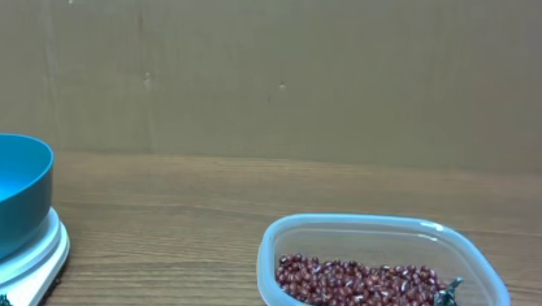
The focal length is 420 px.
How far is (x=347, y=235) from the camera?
350 millimetres

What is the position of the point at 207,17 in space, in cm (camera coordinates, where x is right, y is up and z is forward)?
(-8.6, 17.9, 56.1)

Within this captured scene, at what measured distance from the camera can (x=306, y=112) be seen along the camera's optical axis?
60.9 cm

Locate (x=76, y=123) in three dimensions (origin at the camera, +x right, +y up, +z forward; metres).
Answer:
(-0.297, 0.046, 0.615)

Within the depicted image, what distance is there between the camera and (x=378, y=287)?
31.8 cm

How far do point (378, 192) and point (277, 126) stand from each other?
167 mm

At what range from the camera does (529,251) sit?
0.453m

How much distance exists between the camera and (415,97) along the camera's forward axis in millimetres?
601

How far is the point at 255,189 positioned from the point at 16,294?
0.992 feet

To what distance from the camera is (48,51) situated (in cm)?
57.5

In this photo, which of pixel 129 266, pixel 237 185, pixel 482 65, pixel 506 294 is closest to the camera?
pixel 506 294

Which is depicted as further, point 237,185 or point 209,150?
point 209,150

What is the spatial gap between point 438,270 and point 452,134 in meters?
0.324

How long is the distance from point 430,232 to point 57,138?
54.2 cm

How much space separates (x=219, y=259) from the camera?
0.405m

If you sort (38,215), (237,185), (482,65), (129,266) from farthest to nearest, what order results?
(482,65) > (237,185) > (129,266) > (38,215)

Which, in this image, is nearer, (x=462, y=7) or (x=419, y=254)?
(x=419, y=254)

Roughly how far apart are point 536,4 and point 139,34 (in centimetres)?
50.1

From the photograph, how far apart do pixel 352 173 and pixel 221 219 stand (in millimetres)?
215

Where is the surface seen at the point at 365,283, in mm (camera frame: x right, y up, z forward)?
(70, -98, 323)

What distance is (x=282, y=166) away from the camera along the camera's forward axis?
0.610 metres

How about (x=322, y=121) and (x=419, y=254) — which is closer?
(x=419, y=254)

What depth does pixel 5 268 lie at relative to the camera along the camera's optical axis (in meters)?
0.312
